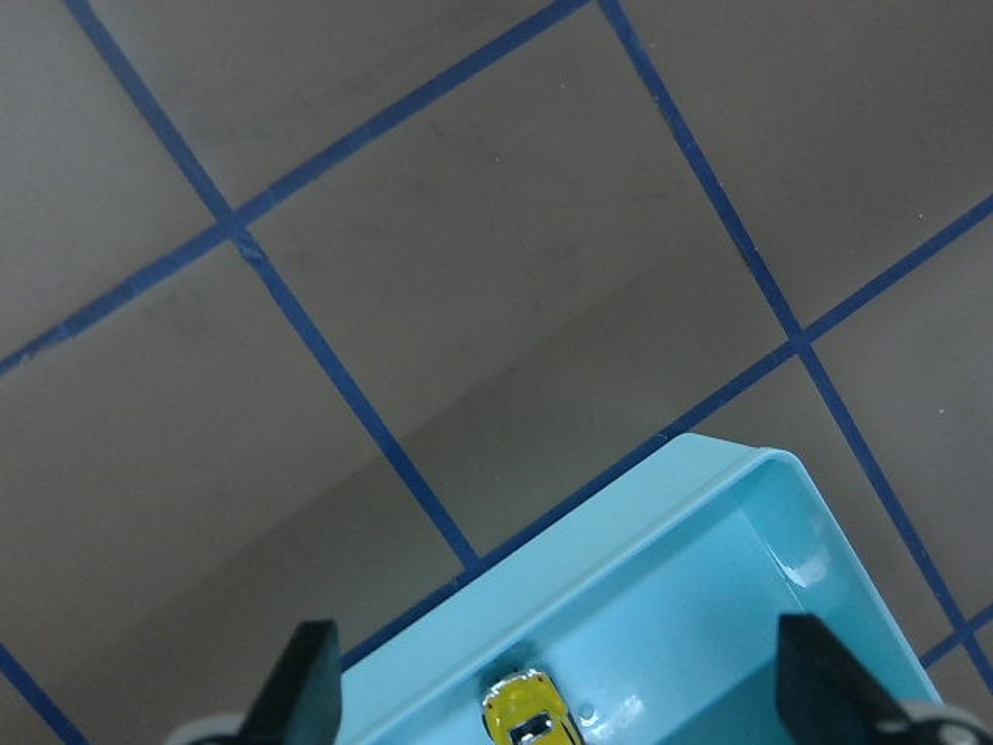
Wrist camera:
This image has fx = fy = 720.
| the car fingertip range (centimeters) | 28.4 |
